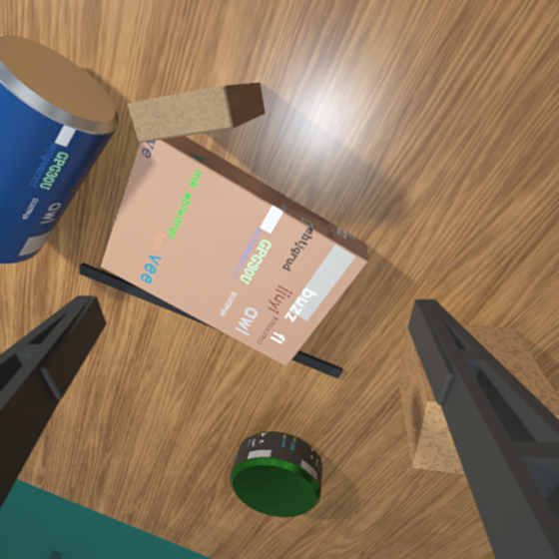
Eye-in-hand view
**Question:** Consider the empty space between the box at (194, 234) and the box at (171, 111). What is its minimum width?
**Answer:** 1 cm.

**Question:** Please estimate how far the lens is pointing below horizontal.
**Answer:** 60 degrees.

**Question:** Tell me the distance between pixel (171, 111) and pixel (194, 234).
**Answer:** 9 cm.

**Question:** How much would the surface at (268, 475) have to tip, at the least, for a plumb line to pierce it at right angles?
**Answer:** 0 degrees.

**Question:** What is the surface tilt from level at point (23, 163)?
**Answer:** 31 degrees.

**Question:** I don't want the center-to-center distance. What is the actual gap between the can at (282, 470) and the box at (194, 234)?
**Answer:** 10 cm.

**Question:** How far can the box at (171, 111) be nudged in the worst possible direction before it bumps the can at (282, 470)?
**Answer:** 27 cm.

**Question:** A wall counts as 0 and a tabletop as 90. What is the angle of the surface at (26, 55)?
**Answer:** 0 degrees.

